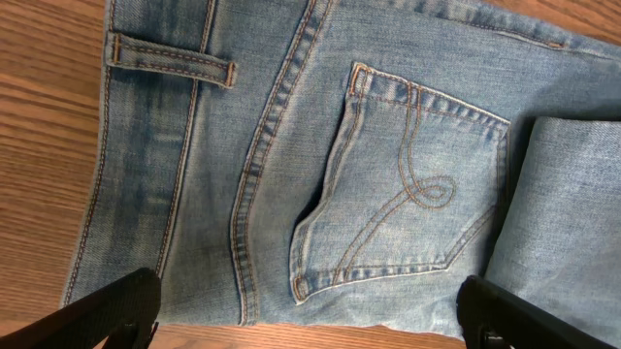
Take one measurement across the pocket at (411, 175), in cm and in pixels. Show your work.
Actual span: about 12.8 cm
Edges: (375, 279), (441, 93)
Span in pixels = sqrt((441 - 375)^2 + (279 - 93)^2) = 197 px
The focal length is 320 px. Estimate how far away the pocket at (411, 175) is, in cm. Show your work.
Distance from the camera = focal length * actual span / span in pixels = 320 * 12.8 / 197 = 20.8 cm
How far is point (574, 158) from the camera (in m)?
0.185
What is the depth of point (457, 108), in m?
0.178
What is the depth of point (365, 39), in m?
0.150
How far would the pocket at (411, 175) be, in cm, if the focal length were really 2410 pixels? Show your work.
Distance from the camera = focal length * actual span / span in pixels = 2410 * 12.8 / 197 = 156.6 cm
